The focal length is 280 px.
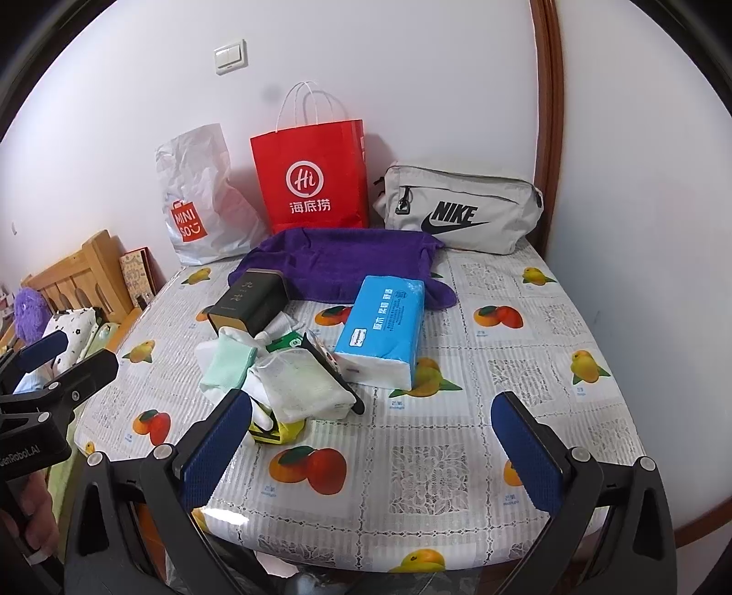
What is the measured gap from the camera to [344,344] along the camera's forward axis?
12.49 inches

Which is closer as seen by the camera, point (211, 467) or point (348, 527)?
point (211, 467)

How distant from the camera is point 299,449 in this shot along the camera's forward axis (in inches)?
10.75

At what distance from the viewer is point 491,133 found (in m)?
0.572

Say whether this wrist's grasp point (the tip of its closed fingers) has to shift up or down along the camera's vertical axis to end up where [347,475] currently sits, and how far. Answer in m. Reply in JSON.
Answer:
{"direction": "down", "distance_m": 0.129}

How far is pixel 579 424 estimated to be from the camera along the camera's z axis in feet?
0.838

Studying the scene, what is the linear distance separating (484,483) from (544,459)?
0.217 metres

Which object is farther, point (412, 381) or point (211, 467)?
point (412, 381)

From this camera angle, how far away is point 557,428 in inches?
10.21

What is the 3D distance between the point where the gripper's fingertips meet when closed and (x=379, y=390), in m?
0.211

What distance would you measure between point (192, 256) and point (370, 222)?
469mm

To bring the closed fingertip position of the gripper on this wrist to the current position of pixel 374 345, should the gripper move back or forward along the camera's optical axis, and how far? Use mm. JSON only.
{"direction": "forward", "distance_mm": 182}

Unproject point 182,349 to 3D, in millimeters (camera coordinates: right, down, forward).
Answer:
(-323, 65, 399)

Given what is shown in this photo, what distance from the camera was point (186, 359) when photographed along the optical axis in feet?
1.253

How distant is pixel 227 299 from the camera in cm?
39.1

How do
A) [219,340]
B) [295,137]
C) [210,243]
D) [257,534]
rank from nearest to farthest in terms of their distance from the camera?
1. [257,534]
2. [219,340]
3. [295,137]
4. [210,243]

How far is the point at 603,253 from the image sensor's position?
18.11 inches

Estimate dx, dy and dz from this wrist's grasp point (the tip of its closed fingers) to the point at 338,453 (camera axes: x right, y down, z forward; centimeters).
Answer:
(-3.6, 11.4, 14.0)

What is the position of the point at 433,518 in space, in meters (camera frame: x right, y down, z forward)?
(0.057, 0.194, 0.207)

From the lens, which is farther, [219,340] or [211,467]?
[219,340]

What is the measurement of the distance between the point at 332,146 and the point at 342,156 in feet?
0.100

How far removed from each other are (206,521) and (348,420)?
0.209m

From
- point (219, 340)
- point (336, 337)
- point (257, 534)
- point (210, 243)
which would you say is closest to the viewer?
point (257, 534)

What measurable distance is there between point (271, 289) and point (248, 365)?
145 mm

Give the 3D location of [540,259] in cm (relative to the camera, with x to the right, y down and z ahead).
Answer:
(38.5, -11.8, 55.1)

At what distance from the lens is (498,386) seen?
31.7 cm

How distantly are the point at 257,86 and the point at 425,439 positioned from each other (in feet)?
2.650
